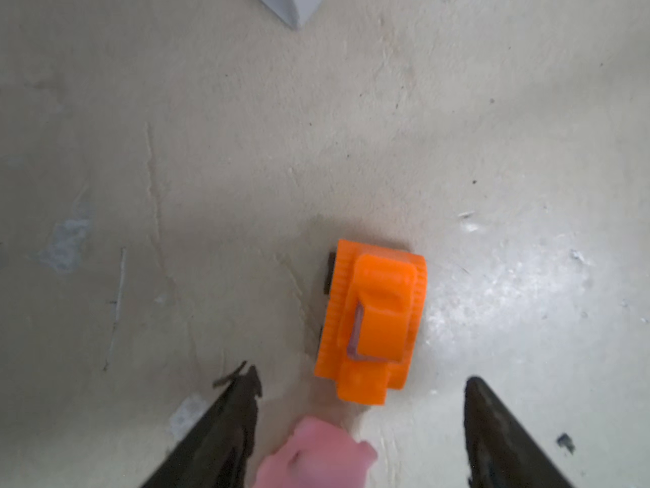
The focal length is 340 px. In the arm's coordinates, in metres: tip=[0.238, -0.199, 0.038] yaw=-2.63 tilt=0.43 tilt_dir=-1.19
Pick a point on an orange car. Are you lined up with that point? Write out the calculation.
Orange car: at (372, 320)
Where the gripper would land: (356, 392)
Gap right in the picture: about 0.004 m
Gap up in the picture: about 0.022 m
Picture right, in the arm's axes = (cos(yaw), sin(yaw)) = (cos(-2.63), sin(-2.63)) = (-0.872, -0.490)
Picture up, in the arm's axes = (-sin(yaw), cos(yaw)) = (0.490, -0.872)
Move = gap right * picture right + gap up * picture up = 0.004 * (-0.872, -0.490) + 0.022 * (0.490, -0.872) = (0.007, -0.021) m
Goal = tip + move = (0.238, -0.199) + (0.007, -0.021) = (0.245, -0.220) m
Length of the move = sqrt(0.007^2 + (-0.021)^2) = 0.022 m
Lined up (within 0.02 m)? 0.022 >= 0.02, so no
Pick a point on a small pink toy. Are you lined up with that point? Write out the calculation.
Small pink toy: at (309, 468)
Where the gripper would land: (356, 392)
Gap right in the picture: about -0.014 m
Gap up in the picture: about -0.022 m
Picture right, in the arm's axes = (cos(yaw), sin(yaw)) = (cos(-2.63), sin(-2.63)) = (-0.872, -0.490)
Picture up, in the arm's axes = (-sin(yaw), cos(yaw)) = (0.490, -0.872)
Move = gap right * picture right + gap up * picture up = -0.014 * (-0.872, -0.490) + (-0.022) * (0.490, -0.872) = (0.001, 0.026) m
Goal = tip + move = (0.238, -0.199) + (0.001, 0.026) = (0.239, -0.173) m
Length of the move = sqrt(0.001^2 + 0.026^2) = 0.026 m
Lined up (within 0.02 m)? 0.026 >= 0.02, so no
